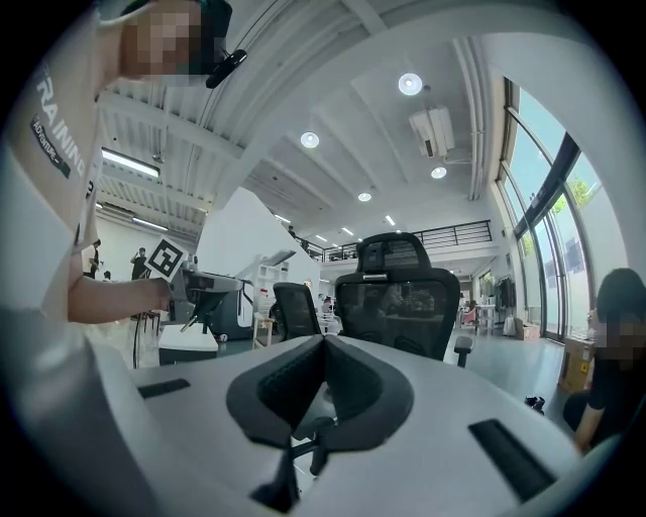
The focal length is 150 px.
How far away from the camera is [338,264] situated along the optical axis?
248.70 inches

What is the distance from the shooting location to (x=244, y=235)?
3.346 m

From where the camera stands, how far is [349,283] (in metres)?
0.662

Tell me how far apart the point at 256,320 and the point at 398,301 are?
1339mm

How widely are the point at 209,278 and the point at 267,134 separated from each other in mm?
1638

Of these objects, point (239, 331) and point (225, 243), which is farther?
point (225, 243)

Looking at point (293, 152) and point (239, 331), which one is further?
point (293, 152)

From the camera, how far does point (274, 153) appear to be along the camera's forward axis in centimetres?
439.4

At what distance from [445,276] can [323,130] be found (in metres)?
5.105

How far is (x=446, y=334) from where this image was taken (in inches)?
14.69

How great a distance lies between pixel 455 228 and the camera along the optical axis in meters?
4.263

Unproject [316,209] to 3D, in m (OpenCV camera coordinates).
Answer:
(-0.400, -2.318, 6.994)

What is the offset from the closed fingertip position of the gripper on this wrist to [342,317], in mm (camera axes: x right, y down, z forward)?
(92, 230, 594)

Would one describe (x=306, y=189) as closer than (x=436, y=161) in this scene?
No

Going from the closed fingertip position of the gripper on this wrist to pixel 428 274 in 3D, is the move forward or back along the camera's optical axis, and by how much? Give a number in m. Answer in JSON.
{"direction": "forward", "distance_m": 0.317}

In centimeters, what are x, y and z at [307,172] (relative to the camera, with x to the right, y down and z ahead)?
(-65.0, -320.1, 518.2)

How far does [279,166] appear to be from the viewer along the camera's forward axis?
475.3 cm

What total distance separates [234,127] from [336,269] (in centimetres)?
564.2

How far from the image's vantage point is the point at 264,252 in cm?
386.2

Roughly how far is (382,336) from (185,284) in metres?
0.655

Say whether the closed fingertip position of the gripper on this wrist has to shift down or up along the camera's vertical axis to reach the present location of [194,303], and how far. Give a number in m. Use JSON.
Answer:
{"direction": "down", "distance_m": 0.043}

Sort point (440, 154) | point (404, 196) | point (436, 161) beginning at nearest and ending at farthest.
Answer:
point (440, 154) → point (436, 161) → point (404, 196)

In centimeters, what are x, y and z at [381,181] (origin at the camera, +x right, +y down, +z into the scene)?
(224.6, -309.6, 551.8)

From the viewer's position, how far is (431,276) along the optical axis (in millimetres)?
416

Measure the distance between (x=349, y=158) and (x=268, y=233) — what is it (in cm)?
369.5

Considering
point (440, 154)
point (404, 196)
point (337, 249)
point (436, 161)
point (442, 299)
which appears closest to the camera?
point (442, 299)

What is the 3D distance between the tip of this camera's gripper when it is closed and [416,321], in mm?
501
